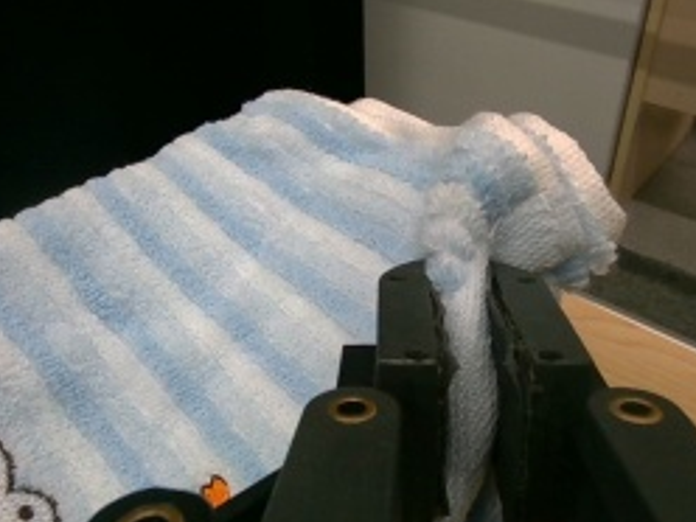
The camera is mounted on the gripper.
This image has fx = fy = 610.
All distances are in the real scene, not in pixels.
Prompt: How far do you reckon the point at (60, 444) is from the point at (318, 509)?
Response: About 8.1 centimetres.

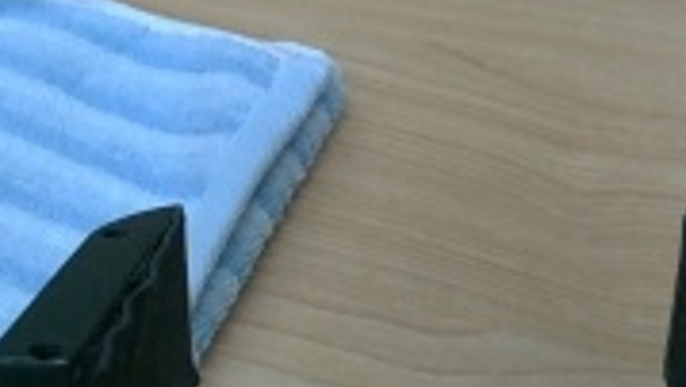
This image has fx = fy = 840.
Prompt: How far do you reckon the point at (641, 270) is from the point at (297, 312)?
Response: About 8.2 centimetres.

